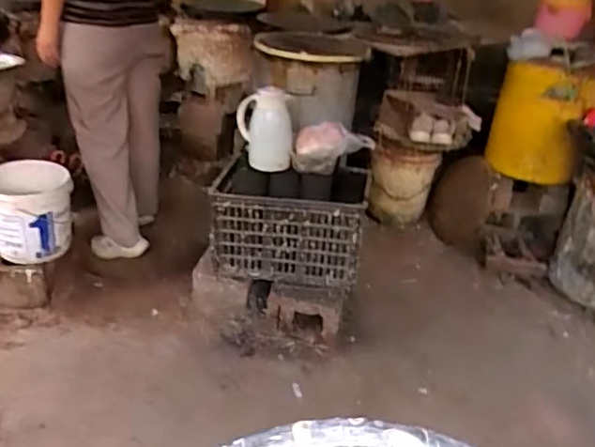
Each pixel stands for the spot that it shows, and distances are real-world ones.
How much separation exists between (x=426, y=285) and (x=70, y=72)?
1.541m

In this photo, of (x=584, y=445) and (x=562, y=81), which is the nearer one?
(x=584, y=445)

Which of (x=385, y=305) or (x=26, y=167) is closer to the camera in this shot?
(x=26, y=167)

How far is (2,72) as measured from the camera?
163.5 cm

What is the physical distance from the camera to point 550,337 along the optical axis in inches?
77.49

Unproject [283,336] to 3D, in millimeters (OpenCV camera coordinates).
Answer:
(-44, 368, 1846)

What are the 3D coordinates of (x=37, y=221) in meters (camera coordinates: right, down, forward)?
(-0.839, -0.008, 1.829)

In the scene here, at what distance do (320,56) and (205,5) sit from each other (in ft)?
3.013

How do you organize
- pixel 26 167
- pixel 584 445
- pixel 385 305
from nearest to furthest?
pixel 584 445, pixel 26 167, pixel 385 305

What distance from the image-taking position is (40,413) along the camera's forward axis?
1637 millimetres

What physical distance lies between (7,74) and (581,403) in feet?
6.438

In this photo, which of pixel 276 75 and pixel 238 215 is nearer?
pixel 238 215

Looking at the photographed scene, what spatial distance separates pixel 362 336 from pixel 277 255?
1.515 ft

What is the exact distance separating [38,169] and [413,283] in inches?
55.46

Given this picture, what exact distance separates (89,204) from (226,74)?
32.99 inches

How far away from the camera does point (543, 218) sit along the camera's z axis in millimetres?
2370

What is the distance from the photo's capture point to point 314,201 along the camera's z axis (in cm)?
170.9

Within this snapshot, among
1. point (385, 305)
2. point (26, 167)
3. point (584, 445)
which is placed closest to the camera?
point (584, 445)

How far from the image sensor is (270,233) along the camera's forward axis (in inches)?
69.70

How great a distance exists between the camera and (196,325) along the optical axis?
1940mm

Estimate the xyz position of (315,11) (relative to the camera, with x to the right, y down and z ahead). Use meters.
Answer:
(0.085, -0.980, 2.628)

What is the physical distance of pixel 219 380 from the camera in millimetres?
1714

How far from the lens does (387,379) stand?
1.731 m
